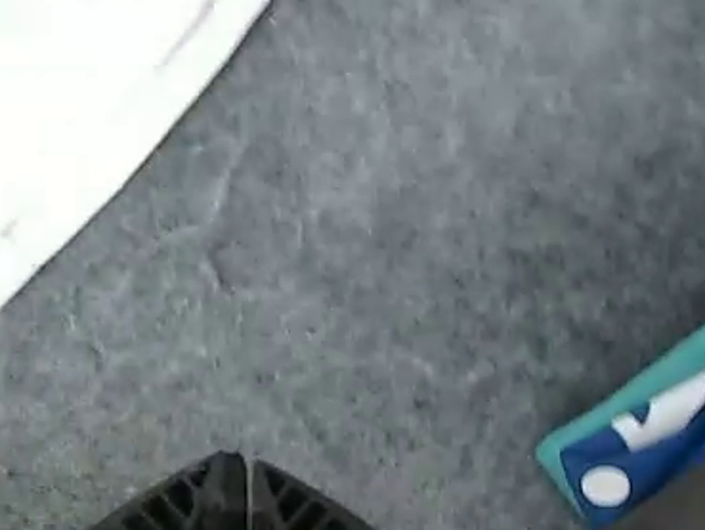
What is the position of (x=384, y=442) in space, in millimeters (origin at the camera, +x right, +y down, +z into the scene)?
(9, 51, 248)

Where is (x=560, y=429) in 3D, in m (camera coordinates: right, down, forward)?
(0.058, 0.046, 0.245)

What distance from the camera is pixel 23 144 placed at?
0.711 feet

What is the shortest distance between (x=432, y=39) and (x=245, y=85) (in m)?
0.05

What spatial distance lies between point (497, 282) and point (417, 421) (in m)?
0.05

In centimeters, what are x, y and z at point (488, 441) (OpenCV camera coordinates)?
(3.9, 5.1, 25.3)

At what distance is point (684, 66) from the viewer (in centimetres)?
24.0

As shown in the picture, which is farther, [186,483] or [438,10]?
[438,10]

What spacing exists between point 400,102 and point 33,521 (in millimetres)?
154

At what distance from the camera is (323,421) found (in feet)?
0.80

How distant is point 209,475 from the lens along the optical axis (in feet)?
0.42

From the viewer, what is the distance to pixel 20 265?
0.22 meters

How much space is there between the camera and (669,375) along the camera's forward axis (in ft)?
0.79

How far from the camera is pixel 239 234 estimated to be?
0.23 metres

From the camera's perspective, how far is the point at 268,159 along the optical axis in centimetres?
22.7

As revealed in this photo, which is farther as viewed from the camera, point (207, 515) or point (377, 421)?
point (377, 421)

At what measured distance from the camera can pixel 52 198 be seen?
22.1 centimetres

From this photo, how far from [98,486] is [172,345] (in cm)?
4.7

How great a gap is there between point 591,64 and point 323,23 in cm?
7.0

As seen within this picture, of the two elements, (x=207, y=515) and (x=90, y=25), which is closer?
(x=207, y=515)

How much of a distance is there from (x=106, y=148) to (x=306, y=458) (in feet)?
0.33
